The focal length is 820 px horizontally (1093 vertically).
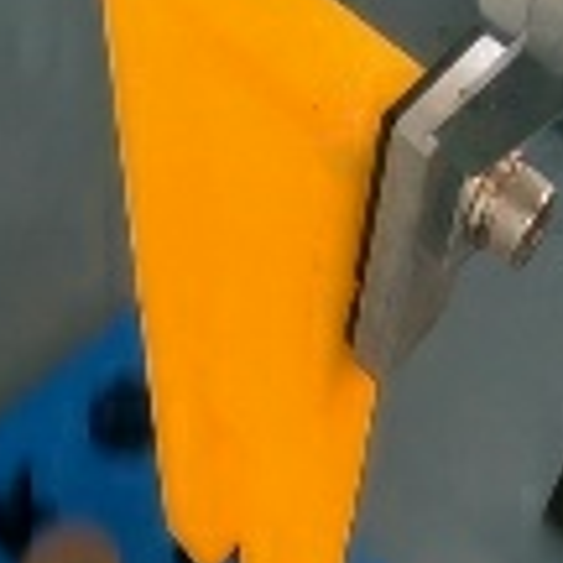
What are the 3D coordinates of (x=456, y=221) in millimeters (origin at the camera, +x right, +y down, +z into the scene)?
(25, -6, 119)

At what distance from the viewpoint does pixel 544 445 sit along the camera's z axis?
0.476 m

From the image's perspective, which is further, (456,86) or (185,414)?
(185,414)

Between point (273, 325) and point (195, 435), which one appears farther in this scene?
point (195, 435)

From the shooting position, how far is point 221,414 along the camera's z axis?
181 millimetres

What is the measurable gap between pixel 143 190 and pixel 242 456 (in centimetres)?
5.3

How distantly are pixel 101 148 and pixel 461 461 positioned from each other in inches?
9.64

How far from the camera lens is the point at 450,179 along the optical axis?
113 mm

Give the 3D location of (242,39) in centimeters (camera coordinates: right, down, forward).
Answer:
(-0.6, -2.8, 12.9)

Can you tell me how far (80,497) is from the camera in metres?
0.380

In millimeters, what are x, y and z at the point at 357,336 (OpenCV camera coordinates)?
(13, 7, 139)

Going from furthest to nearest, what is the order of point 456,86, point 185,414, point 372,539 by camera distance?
point 372,539 → point 185,414 → point 456,86

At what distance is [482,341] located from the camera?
0.515 meters

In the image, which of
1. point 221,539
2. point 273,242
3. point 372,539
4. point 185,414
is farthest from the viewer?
point 372,539

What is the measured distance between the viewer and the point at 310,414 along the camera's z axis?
0.153 meters

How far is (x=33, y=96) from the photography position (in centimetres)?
44.8

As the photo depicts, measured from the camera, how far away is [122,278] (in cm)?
47.7

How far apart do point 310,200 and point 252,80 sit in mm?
16

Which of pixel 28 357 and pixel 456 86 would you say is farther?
pixel 28 357

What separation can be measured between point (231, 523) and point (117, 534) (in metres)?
0.177

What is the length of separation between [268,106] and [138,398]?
0.317 metres

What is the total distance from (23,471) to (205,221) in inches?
10.69

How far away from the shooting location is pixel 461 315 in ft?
1.722
